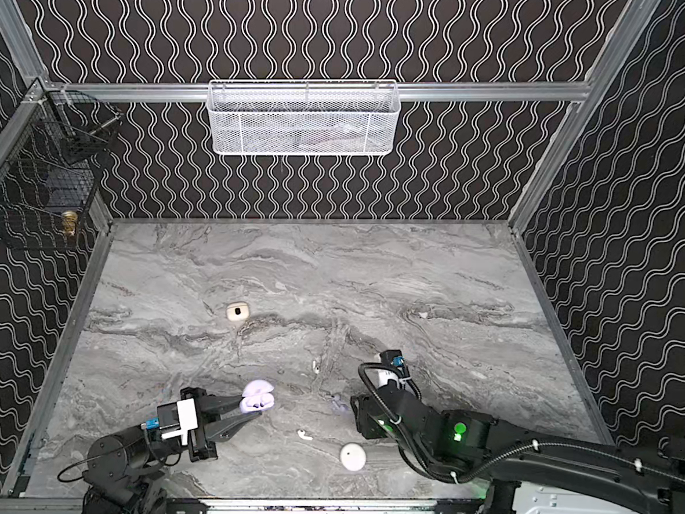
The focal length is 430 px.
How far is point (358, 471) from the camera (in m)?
0.818
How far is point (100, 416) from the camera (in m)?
0.887
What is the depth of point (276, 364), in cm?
95.9
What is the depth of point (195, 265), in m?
1.132
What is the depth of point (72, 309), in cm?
110.6
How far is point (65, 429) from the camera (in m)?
0.870
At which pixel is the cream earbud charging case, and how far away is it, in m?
(236, 312), 1.017 m
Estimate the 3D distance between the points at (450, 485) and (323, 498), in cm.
23.8
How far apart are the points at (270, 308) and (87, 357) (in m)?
0.428
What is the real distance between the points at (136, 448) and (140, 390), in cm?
36.7
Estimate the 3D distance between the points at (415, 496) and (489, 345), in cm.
38.5
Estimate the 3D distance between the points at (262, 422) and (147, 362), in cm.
29.2
